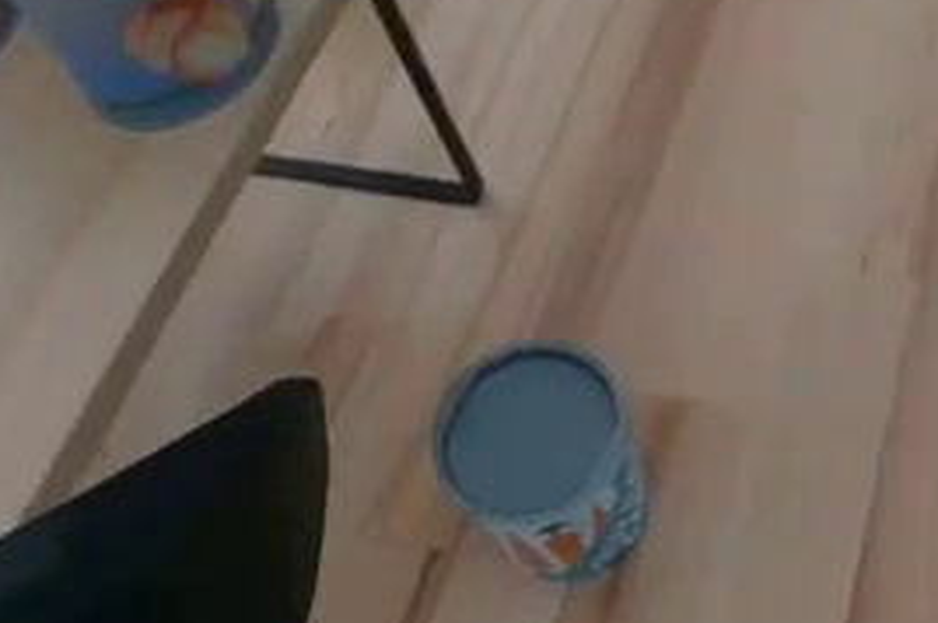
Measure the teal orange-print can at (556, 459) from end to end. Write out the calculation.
Real size ~ 8.0 cm
Edges: (468, 371), (636, 540)
Size in pixels = sqrt((636 - 468)**2 + (540 - 371)**2) = 238 px
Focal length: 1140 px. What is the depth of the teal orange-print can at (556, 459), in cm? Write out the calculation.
Distance = focal length * real size / size in pixels = 1140 * 8.0 / 238 = 38.3 cm
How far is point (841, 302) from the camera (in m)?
0.424
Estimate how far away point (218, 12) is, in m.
0.334
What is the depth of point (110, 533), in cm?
7.2
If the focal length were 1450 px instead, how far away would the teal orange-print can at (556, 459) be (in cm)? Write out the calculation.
Distance = focal length * real size / size in pixels = 1450 * 8.0 / 238 = 48.7 cm
